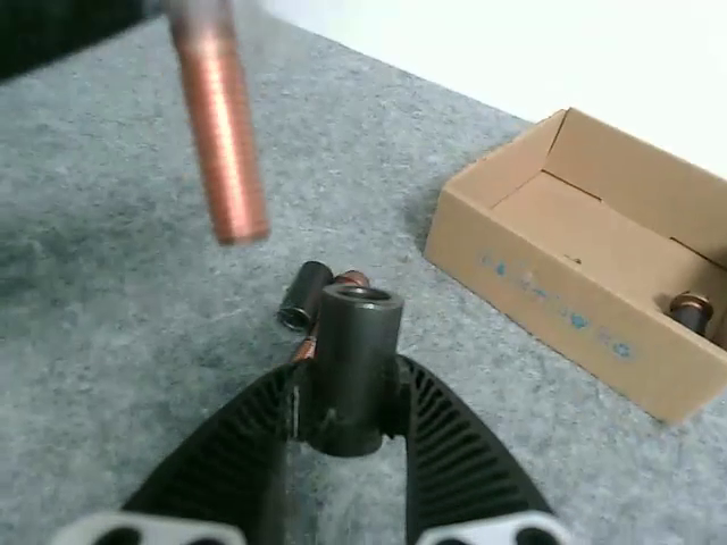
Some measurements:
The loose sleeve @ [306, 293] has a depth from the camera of 238 millimetres.
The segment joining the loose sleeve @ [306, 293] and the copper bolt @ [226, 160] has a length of 153 millimetres.
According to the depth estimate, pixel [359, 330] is 106 millimetres from the camera.
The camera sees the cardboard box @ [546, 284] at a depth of 239 millimetres.
